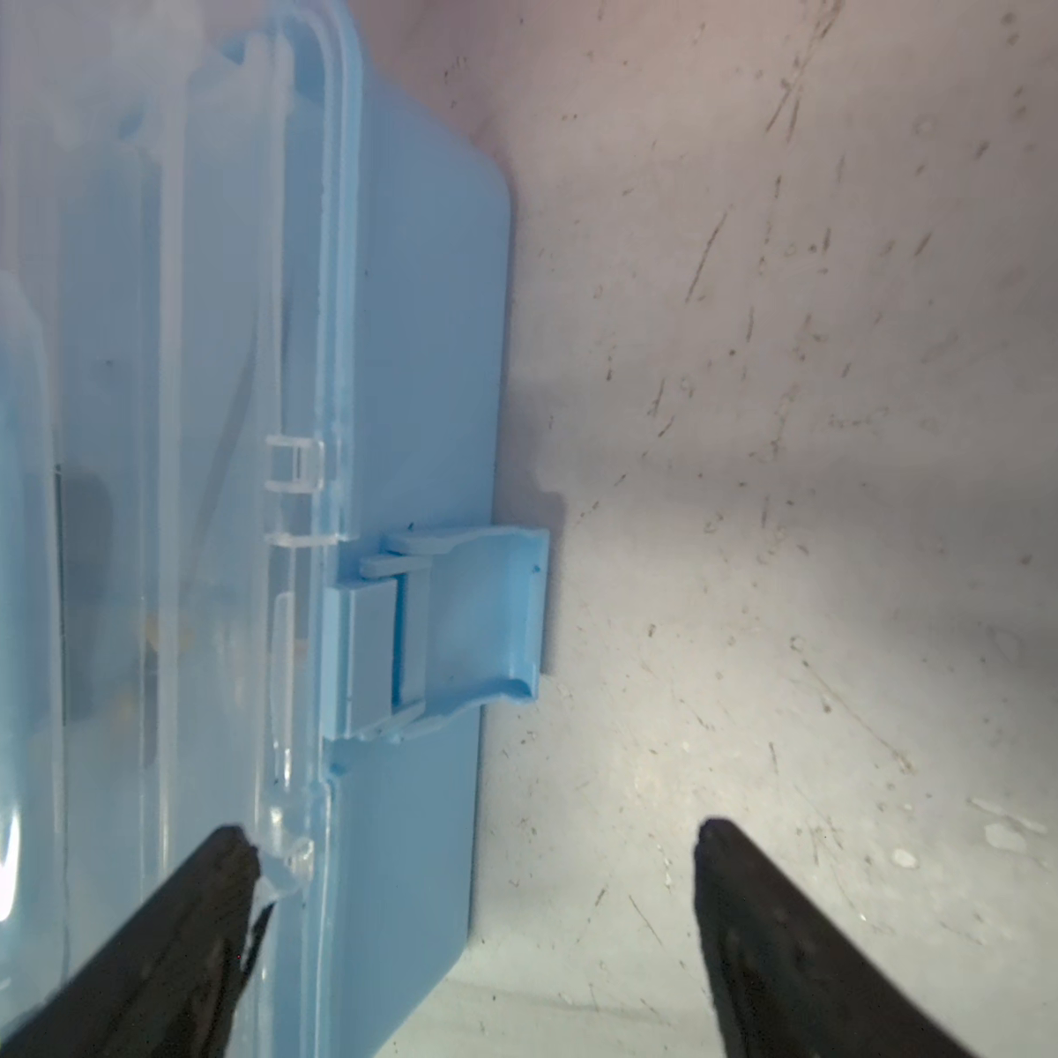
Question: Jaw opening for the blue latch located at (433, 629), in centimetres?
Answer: 4.8 cm

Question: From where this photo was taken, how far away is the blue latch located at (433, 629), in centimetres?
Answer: Approximately 14.9 cm.

